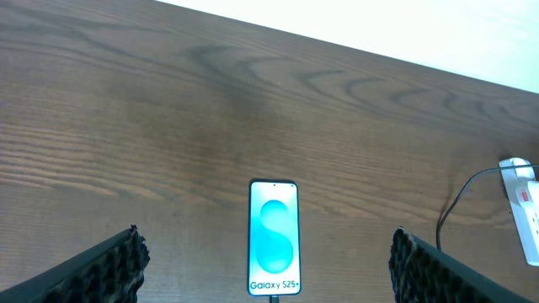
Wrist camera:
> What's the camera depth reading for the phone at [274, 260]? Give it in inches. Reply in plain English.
The camera is 15.2 in from the phone.
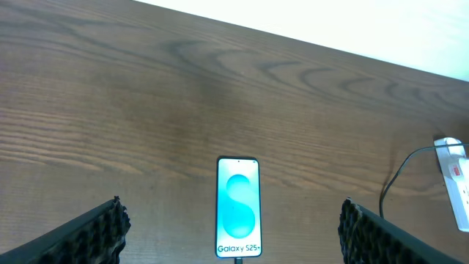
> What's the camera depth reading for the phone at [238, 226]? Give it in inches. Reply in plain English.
The camera is 15.2 in from the phone.
